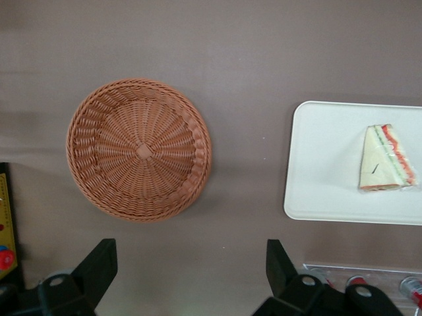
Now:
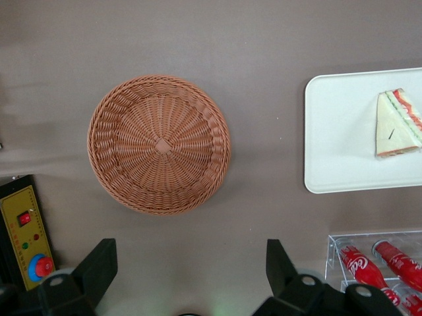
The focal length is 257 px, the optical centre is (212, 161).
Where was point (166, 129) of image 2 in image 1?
[149, 134]
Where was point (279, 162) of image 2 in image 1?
[260, 182]
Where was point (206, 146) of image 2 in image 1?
[187, 157]
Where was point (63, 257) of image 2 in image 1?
[27, 252]
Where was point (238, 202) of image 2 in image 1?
[214, 218]
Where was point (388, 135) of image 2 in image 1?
[372, 169]
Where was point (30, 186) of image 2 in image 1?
[3, 174]
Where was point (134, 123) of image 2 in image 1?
[118, 124]
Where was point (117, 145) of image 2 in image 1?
[98, 144]
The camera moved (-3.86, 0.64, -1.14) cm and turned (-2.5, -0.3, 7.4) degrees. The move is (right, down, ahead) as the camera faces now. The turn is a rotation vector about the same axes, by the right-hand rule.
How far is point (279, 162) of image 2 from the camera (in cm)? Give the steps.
In image 1: (260, 182)
Lens distortion: small
Corrected for the turn = (260, 182) rotated by (2.5, 0.3, -7.4) degrees = (263, 164)
Disparity in x = 263 - 279 = -16 px
Pixels from centre = 263 - 212 = 51 px
Depth = (focal length * move right - pixels from centre * move ahead) / disparity = (257 * (-3.86) - 51 * (-1.14)) / (-16) = (-992.02 - (-58.14)) / (-16) = -933.88 / (-16) = 58.4 cm
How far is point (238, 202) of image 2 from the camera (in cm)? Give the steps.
In image 1: (214, 218)
Lens distortion: small
Corrected for the turn = (214, 218) rotated by (2.5, 0.3, -7.4) degrees = (222, 206)
Disparity in x = 222 - 238 = -16 px
Pixels from centre = 222 - 212 = 10 px
Depth = (focal length * move right - pixels from centre * move ahead) / disparity = (257 * (-3.86) - 10 * (-1.14)) / (-16) = (-992.02 - (-11.4)) / (-16) = -980.62 / (-16) = 61.3 cm
